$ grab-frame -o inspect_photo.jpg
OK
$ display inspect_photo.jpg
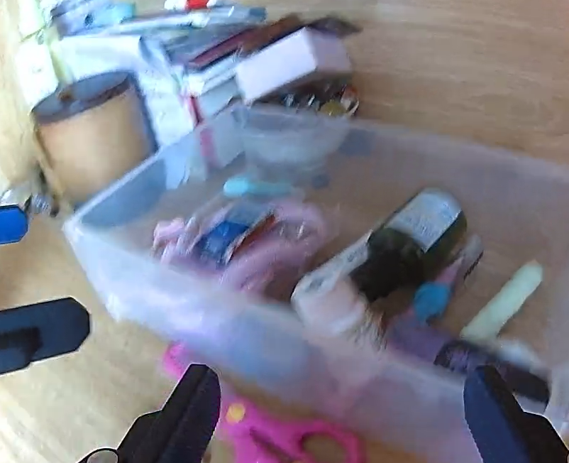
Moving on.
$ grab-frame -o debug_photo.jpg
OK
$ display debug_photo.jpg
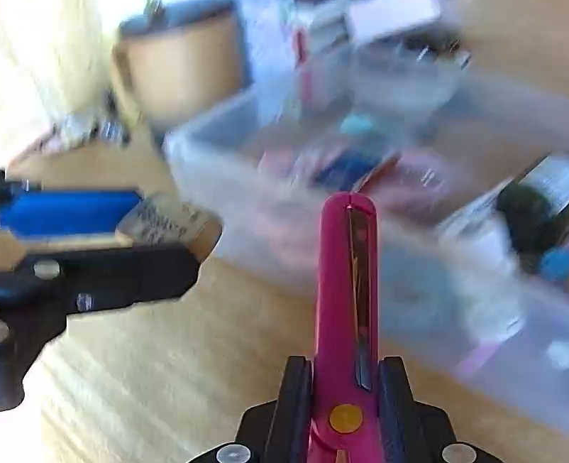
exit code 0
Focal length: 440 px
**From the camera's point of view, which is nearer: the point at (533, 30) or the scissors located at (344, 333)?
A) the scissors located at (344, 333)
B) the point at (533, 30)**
A)

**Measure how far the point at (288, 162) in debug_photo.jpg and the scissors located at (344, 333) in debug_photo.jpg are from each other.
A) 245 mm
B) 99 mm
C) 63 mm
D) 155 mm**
D)

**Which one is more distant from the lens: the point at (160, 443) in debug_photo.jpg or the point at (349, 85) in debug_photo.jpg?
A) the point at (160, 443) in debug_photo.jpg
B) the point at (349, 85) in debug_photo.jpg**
B)

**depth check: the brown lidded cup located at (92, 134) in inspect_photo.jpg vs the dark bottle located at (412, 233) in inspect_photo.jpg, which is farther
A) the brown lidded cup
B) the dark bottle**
A)

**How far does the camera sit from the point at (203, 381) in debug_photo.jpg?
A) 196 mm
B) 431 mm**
A)

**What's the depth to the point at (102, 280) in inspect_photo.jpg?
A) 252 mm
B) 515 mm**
A)

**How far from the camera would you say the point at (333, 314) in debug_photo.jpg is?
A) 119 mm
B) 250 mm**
A)

